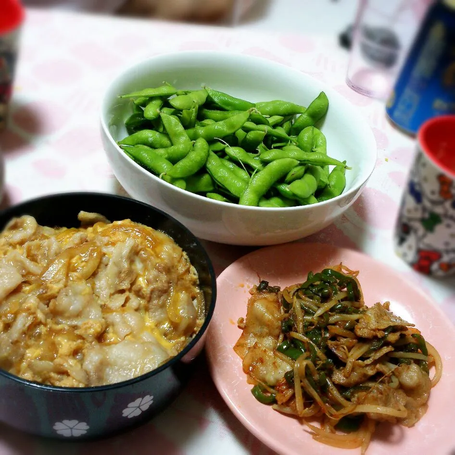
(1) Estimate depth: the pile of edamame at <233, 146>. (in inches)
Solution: 18.3in
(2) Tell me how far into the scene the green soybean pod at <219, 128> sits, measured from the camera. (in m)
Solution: 0.452m
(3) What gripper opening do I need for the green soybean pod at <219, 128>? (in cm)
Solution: 1.1cm
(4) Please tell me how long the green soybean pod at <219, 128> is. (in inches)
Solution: 2.2in
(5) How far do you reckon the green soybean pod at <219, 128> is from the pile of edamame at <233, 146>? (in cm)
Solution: 1.9cm
